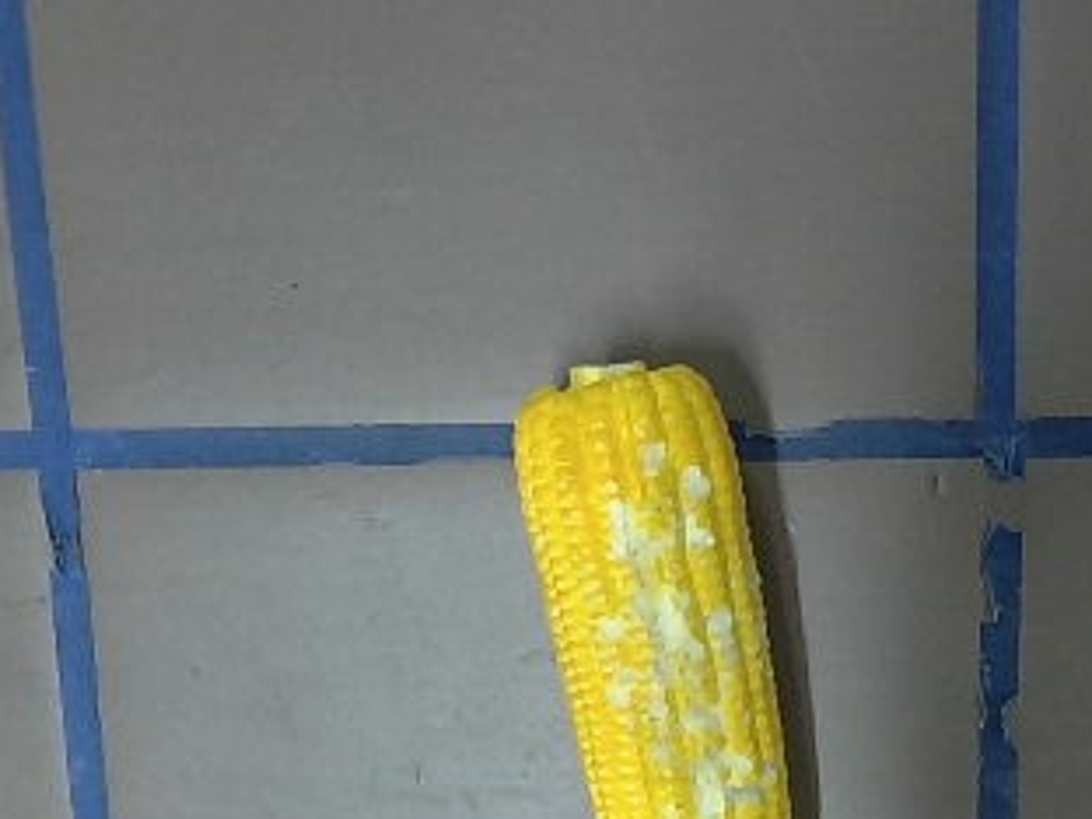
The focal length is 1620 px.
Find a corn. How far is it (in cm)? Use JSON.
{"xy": [631, 502], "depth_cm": 36.0}
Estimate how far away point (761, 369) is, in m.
0.399
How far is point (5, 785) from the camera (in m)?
0.431
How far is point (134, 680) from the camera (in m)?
0.423
